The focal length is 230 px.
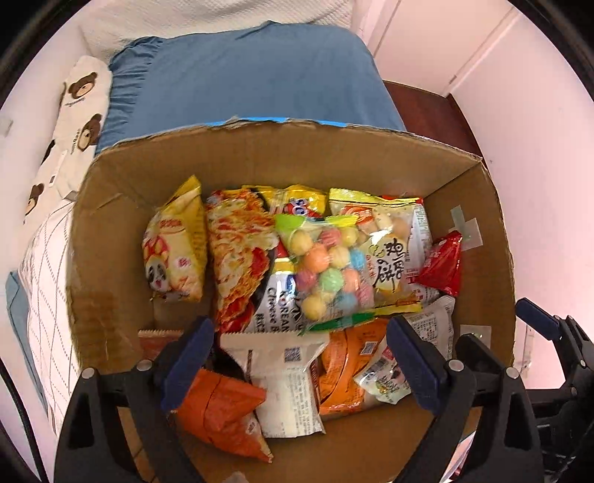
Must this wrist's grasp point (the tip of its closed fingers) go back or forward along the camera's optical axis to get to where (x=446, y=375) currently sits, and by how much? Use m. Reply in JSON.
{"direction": "back", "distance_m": 0.070}

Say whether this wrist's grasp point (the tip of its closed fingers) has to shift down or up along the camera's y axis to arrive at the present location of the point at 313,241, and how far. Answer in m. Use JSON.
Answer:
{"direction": "up", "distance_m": 0.043}

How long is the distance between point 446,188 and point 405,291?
0.14 metres

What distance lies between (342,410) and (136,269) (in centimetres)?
24.0

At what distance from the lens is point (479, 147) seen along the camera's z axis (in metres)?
1.29

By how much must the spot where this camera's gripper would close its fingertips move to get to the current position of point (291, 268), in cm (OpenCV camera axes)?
(-0.5, -2.3, 4.4)

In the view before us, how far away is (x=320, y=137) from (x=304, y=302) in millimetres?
115

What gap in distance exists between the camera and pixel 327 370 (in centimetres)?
16.8

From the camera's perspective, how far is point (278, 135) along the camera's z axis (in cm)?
12.9

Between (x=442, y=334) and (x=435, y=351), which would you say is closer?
(x=435, y=351)

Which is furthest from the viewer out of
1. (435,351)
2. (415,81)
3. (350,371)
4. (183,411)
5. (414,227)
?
(415,81)

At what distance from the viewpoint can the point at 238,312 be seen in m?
0.16

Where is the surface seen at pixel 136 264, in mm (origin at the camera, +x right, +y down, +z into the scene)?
(-140, 10, 159)

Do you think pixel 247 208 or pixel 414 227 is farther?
pixel 414 227

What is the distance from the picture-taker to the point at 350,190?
200mm

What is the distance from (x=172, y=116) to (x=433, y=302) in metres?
0.89

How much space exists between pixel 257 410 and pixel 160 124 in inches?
34.07

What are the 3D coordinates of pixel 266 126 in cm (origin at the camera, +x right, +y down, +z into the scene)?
(-1.9, -7.5, 12.1)

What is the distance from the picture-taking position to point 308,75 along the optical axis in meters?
0.68

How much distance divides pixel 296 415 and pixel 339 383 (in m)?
0.05

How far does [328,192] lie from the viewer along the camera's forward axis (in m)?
0.21

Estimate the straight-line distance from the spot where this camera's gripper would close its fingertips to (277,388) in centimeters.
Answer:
6.2

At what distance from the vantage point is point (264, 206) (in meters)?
0.19

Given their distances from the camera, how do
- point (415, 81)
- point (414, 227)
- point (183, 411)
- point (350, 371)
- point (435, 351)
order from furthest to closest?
point (415, 81) → point (414, 227) → point (350, 371) → point (183, 411) → point (435, 351)

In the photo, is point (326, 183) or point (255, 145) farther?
point (326, 183)

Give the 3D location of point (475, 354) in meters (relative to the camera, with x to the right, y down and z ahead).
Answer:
(0.102, 0.058, 0.091)

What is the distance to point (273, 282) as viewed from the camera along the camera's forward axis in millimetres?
171
